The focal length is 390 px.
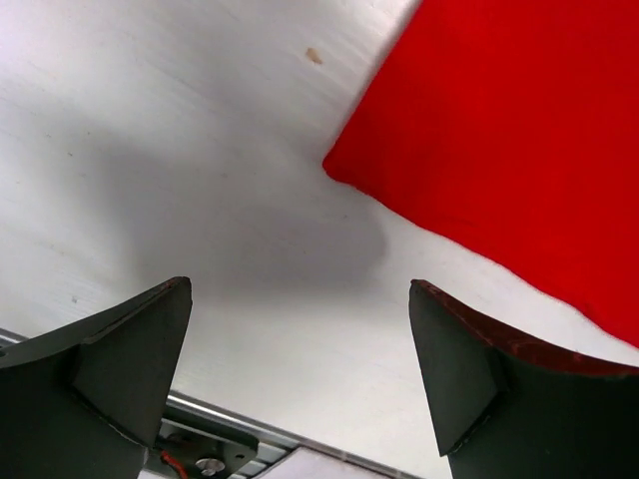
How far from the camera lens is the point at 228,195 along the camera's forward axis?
0.16 metres

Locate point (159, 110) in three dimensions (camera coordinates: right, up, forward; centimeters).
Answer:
(-5.4, 4.7, 13.9)

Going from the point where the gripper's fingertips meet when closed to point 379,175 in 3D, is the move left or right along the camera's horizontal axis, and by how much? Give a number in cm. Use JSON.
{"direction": "right", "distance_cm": 3.1}

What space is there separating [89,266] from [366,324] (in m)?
0.14

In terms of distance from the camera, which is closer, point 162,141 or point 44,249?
point 162,141

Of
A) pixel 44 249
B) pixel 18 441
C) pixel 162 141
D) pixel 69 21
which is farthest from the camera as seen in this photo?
pixel 44 249

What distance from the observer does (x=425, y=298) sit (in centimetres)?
12.7

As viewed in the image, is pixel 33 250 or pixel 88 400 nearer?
pixel 88 400

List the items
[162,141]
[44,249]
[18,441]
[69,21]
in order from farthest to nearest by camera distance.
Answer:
[44,249], [162,141], [69,21], [18,441]

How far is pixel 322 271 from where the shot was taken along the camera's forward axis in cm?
18.2

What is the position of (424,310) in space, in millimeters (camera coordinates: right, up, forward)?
(37, -22, 128)

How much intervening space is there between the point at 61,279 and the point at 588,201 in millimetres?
238

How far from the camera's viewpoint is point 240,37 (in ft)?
0.41

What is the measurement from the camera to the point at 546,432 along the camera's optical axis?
0.06 metres

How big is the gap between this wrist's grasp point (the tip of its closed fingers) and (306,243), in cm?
2.8

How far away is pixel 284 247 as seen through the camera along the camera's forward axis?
174mm

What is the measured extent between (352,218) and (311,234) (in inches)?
0.77

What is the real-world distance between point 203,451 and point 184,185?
0.683 feet

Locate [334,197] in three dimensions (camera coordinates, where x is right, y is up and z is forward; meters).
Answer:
(0.009, 0.019, 0.157)

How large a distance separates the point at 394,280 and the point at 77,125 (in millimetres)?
145

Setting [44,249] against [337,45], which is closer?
[337,45]

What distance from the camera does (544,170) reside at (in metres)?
0.15

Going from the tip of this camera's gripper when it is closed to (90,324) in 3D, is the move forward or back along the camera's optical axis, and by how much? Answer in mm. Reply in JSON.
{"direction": "back", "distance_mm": 52}

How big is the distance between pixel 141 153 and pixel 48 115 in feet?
0.11

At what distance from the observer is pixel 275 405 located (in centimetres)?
25.2

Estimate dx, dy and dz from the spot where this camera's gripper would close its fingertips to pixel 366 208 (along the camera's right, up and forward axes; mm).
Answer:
(28, 31, 11)

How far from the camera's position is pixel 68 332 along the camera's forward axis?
9.2 cm
